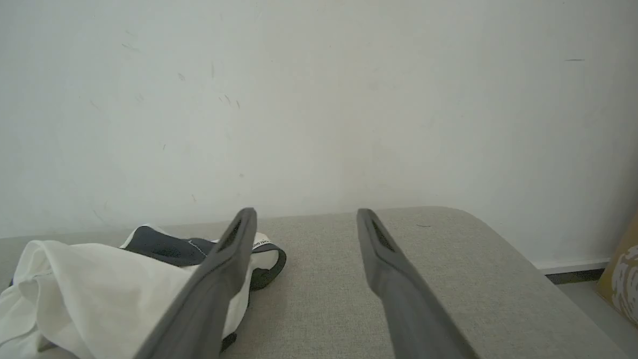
Question: Now determine: the garment @ (x=100, y=290) or the surface at (x=69, y=56), which is farther from the camera? Tell me briefly.
Answer: Probably the surface at (x=69, y=56).

Question: Could you estimate how far the surface at (x=497, y=220) is from the camera? Tell me briefly.
Answer: 65.6 centimetres.

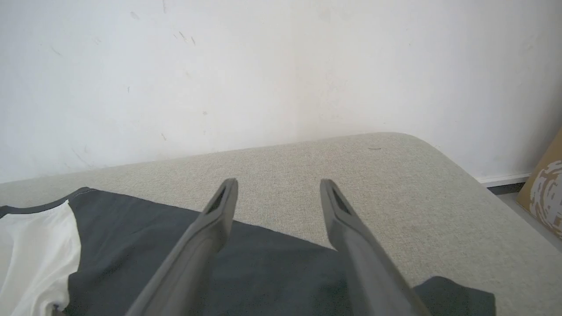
Question: Now determine: the sleeve @ (x=153, y=233) or the pale wall @ (x=263, y=66), which is farther from the camera? Tell me briefly.
Answer: Probably the pale wall.

Question: Could you estimate how far the surface at (x=428, y=222) is from the camera? Tell me briefly.
Answer: 23.6 centimetres.

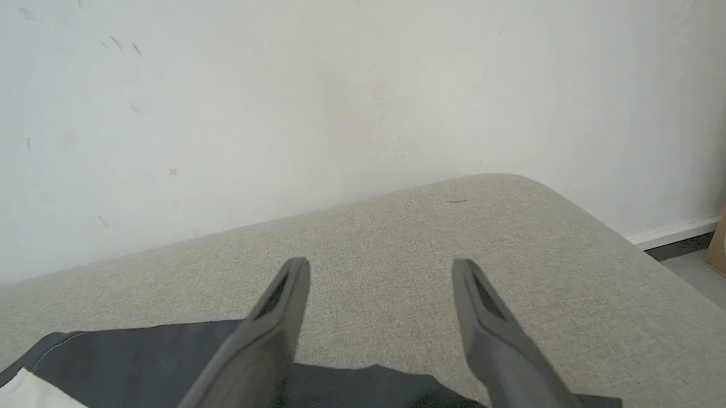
Question: Now determine: the surface at (x=599, y=235) or the surface at (x=629, y=283), which is farther from the camera? Tell me briefly.
Answer: Probably the surface at (x=599, y=235).

Question: Could you estimate how far the surface at (x=86, y=105) is from the camera? Tell me briefly.
Answer: 47.4 centimetres.

